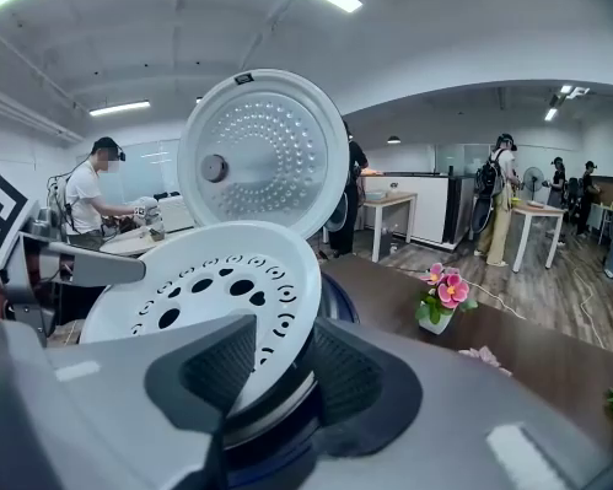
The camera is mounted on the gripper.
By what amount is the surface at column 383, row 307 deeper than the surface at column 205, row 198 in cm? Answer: 18
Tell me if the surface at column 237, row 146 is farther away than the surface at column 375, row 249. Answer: No
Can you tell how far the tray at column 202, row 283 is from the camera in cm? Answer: 20
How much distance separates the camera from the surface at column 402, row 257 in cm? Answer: 223
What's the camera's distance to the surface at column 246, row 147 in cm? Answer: 23
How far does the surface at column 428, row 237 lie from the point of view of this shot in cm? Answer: 241
